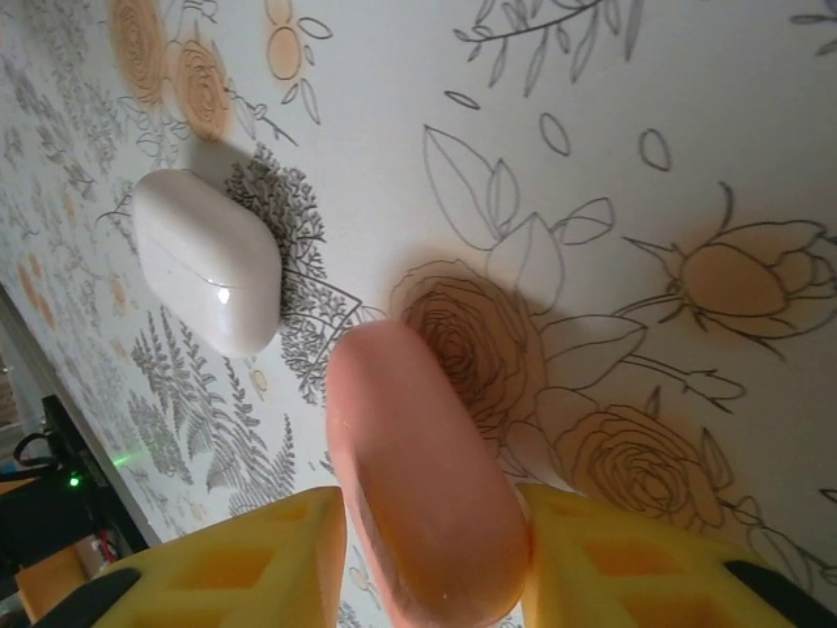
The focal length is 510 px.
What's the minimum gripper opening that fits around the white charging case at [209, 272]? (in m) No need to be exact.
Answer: About 0.06 m.
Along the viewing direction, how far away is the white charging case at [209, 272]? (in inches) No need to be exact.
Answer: About 5 in.
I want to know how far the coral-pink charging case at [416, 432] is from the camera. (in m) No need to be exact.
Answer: About 0.09 m.
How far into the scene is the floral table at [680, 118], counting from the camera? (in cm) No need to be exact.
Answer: About 7 cm.
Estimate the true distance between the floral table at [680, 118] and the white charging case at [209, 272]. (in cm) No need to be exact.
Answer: About 11 cm.
